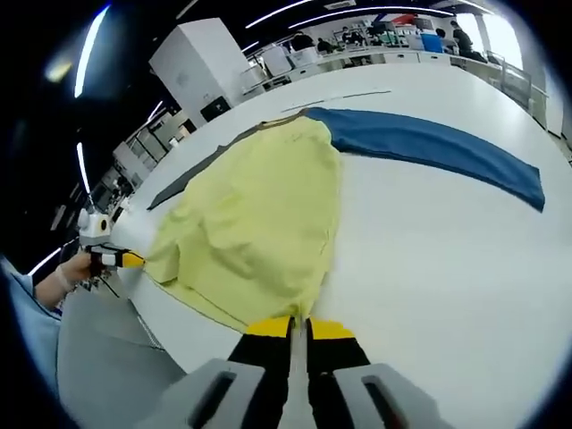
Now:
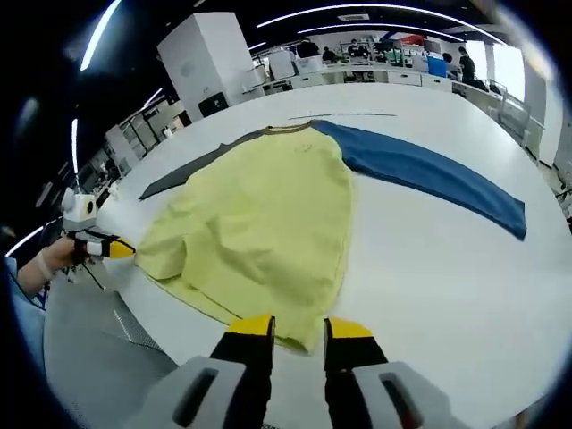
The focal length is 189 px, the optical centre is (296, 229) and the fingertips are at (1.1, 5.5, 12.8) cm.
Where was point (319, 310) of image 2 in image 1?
[303, 301]
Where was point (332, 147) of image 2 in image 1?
[323, 131]
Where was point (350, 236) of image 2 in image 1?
[338, 219]
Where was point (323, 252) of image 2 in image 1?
[307, 241]
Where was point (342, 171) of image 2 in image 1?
[330, 154]
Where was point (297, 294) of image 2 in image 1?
[281, 286]
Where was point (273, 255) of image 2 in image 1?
[255, 247]
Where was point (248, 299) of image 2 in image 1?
[236, 295]
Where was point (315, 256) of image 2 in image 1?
[299, 245]
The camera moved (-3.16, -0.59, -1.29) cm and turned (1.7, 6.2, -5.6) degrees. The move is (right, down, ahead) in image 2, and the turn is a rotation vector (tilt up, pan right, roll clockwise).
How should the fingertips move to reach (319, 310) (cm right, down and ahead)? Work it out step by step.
Same point in image 1: (303, 301)
Lens distortion: small
With the camera's turn undone = (303, 301) rotated by (-1.7, -6.2, 5.6) degrees = (275, 307)
Parallax in x = 275 − 319 = -44 px
Pixels from centre = 275 − 296 = -21 px
Depth = (focal length × move right − pixels from centre × move ahead) / parallax = (189 × (-3.16) − (-21) × (-1.29)) / (-44) = (-597.24 − 27.09) / (-44) = -624.33 / (-44) = 14.2 cm
Right of the camera ≈ 1.9 cm
Down from the camera ≈ 6.5 cm
From the fingertips = (right, down, depth) − fingertips = (1.9, 6.5, 14.2) − (1.1, 5.5, 12.8) = (0.8, 1.0, 1.4) cm
Would closing now pinch that exact spot? maybe
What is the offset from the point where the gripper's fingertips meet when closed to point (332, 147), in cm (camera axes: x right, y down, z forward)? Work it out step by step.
Same point in image 1: (323, 131)
Lens distortion: small
With the camera's turn undone = (323, 131) rotated by (-1.7, -6.2, 5.6) degrees = (311, 141)
Parallax in x = 311 − 332 = -21 px
Pixels from centre = 311 − 296 = 15 px
Depth = (focal length × move right − pixels from centre × move ahead) / parallax = (189 × (-3.16) − 15 × (-1.29)) / (-21) = (-597.24 − (-19.35)) / (-21) = -577.89 / (-21) = 27.5 cm
Right of the camera ≈ 5.8 cm
Down from the camera ≈ -13.0 cm
From the fingertips = (right, down, depth) − fingertips = (5.8, -13.0, 27.5) − (1.1, 5.5, 12.8) = (4.7, -18.5, 14.7) cm
Would closing now pinch that exact spot? no
